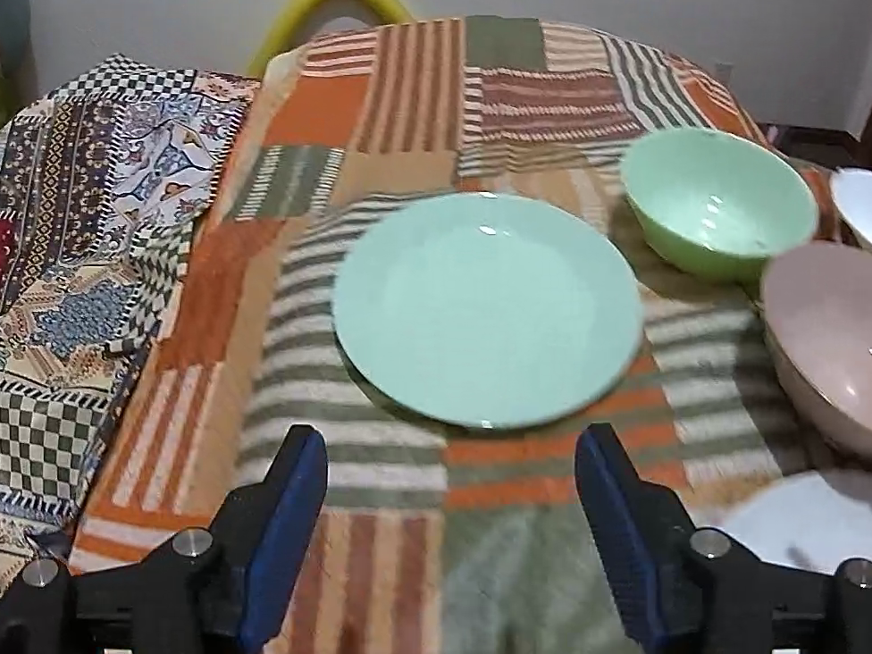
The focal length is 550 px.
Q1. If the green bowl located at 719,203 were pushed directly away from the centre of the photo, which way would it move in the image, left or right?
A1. right

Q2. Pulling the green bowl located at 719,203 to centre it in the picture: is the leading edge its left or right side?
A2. left

